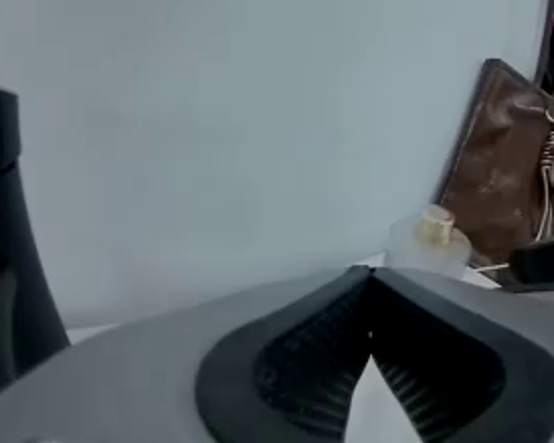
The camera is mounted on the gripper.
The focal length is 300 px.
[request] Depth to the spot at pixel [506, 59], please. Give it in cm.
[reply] 28
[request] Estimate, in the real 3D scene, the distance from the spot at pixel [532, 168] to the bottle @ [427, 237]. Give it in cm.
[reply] 20
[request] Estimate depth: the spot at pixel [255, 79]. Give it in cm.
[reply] 20
